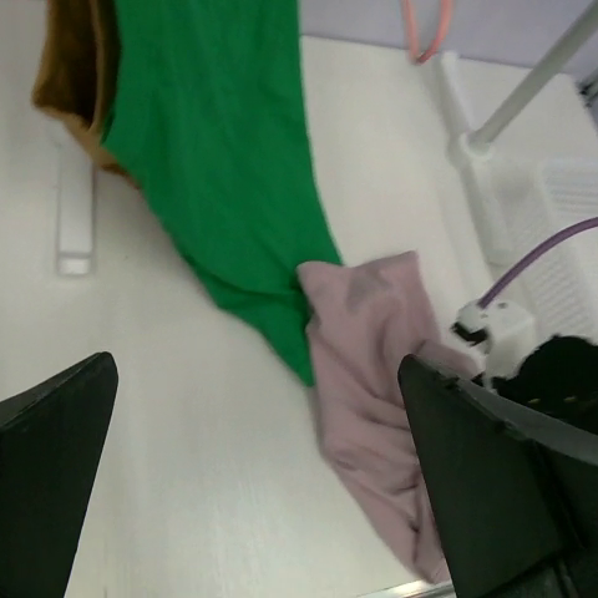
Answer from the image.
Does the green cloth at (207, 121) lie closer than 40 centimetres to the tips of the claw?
Yes
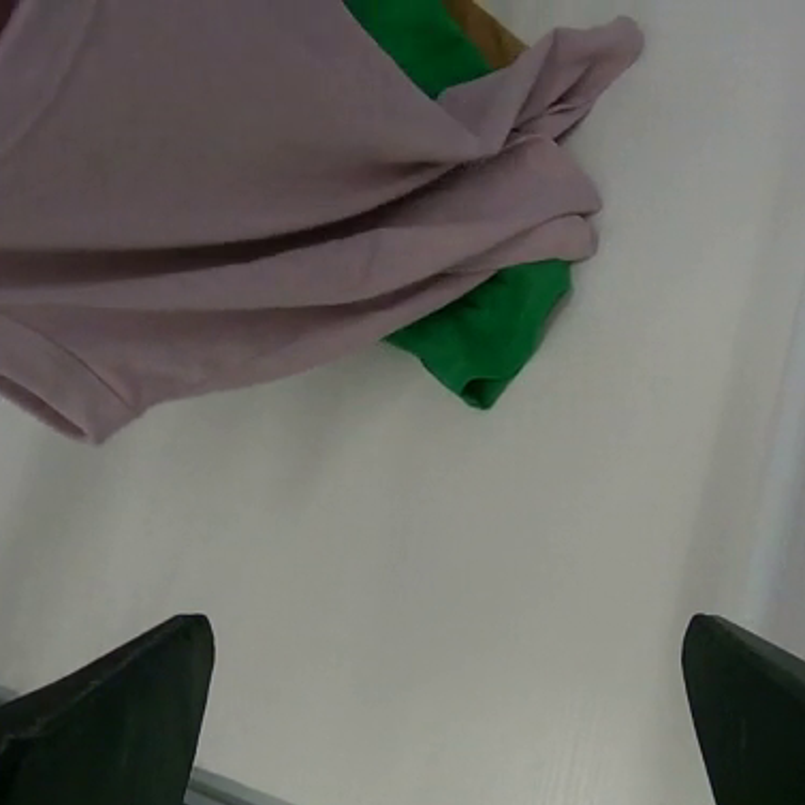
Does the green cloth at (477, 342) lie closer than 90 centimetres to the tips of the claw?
Yes
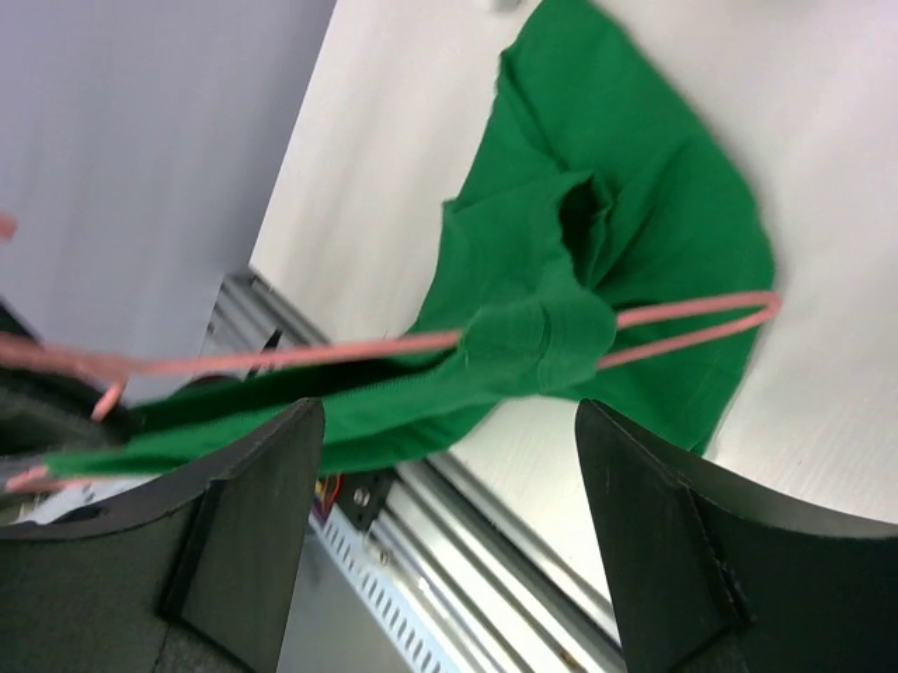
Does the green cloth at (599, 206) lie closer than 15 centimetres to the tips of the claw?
No
